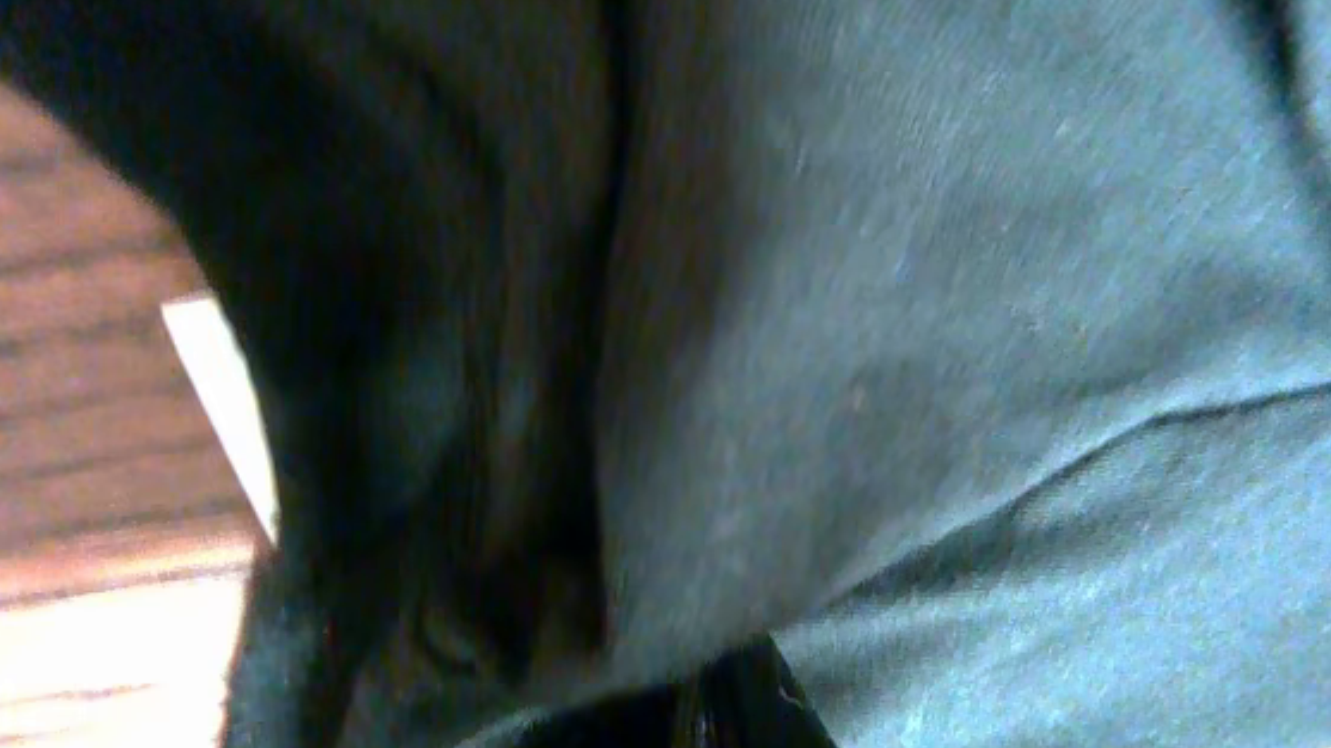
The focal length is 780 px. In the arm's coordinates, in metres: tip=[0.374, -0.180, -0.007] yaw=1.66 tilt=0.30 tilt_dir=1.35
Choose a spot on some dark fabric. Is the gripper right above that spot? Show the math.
Dark fabric: pixel (835, 268)
Going straight down, the gripper lands at: (700, 625)
Error right in the picture ≈ 0.013 m
Error up in the picture ≈ 0.046 m
Picture right, in the arm's axes = (cos(yaw), sin(yaw)) = (cos(1.66), sin(1.66)) = (-0.089, 0.996)
Picture up, in the arm's axes = (-sin(yaw), cos(yaw)) = (-0.996, -0.089)
Move = error right × picture right + error up × picture up = 0.013 × (-0.089, 0.996) + 0.046 × (-0.996, -0.089) = (-0.047, 0.009) m
Goal = tip + move = (0.374, -0.180) + (-0.047, 0.009) = (0.327, -0.171) m
Distance to move = √((-0.047)² + 0.009²) = 0.048 m
Lined up (within 0.02 m)? 0.048 ≥ 0.02, so no
